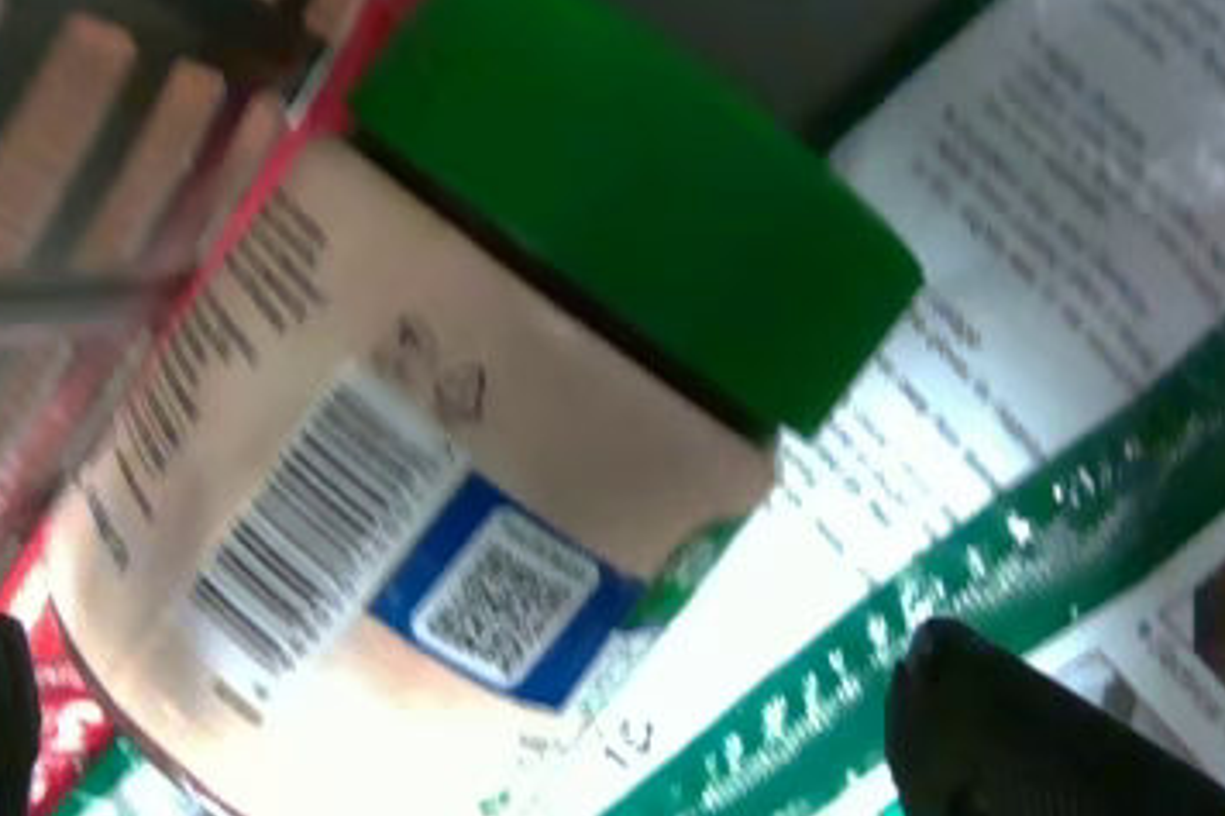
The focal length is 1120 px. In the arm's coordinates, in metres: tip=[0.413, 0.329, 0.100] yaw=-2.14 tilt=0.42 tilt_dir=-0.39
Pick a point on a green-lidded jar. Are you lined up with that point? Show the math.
Green-lidded jar: pixel (480, 352)
Spot straight below the gripper: (447, 650)
Gap right in the picture ≈ 0.002 m
Gap up in the picture ≈ 0.028 m
Picture right, in the arm's axes = (cos(yaw), sin(yaw)) = (cos(-2.14), sin(-2.14)) = (-0.539, -0.842)
Picture up, in the arm's axes = (-sin(yaw), cos(yaw)) = (0.842, -0.539)
Move = gap right · picture right + gap up · picture up = 0.002 · (-0.539, -0.842) + 0.028 · (0.842, -0.539) = (0.022, -0.017) m
Target = tip + move = (0.413, 0.329) + (0.022, -0.017) = (0.435, 0.312) m
Length of the move = √(0.022² + (-0.017)²) = 0.028 m
Lined up (within 0.02 m)? 0.028 ≥ 0.02, so no
